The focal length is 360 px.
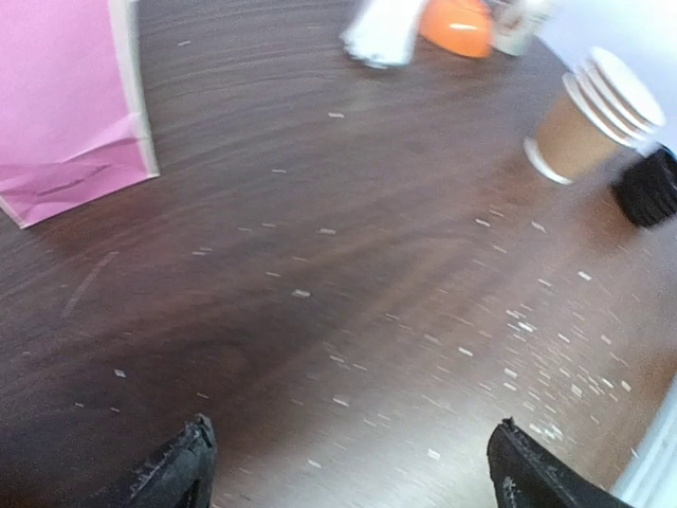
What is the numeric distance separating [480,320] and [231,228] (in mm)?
183

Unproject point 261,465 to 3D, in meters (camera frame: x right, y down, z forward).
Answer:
(-0.048, 0.111, 0.172)

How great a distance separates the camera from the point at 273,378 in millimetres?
193

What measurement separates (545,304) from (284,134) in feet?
0.82

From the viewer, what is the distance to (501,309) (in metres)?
0.25

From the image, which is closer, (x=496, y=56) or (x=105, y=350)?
(x=105, y=350)

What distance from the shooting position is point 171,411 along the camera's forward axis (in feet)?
0.56

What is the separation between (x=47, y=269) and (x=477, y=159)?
359 mm

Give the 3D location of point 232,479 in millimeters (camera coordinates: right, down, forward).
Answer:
(-64, 119, 165)

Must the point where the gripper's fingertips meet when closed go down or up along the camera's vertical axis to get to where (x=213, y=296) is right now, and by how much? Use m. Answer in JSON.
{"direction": "up", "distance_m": 0.033}

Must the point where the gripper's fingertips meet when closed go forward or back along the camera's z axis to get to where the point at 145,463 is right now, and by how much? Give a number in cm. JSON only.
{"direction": "back", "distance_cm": 2.8}

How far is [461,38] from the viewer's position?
1.206ft

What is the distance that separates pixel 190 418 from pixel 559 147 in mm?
382

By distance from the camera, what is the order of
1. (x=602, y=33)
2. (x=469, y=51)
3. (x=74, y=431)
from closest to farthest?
(x=74, y=431) → (x=469, y=51) → (x=602, y=33)

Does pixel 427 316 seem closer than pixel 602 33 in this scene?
Yes

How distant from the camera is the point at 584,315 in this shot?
10.60 inches

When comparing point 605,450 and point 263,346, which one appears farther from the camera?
point 605,450

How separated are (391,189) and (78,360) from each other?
24.6 centimetres

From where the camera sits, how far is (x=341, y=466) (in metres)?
0.18

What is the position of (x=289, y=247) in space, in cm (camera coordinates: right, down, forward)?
(-3.8, -1.1, 22.7)

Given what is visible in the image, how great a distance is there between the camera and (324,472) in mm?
178

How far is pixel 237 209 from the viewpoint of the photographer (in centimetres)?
22.8

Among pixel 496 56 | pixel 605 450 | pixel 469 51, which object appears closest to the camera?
pixel 605 450

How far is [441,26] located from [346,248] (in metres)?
0.33

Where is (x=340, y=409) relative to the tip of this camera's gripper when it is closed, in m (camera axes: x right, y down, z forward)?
(-0.006, 0.032, 0.102)

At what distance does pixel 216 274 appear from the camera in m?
0.21

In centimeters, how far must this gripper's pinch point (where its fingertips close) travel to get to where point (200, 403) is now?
12.1
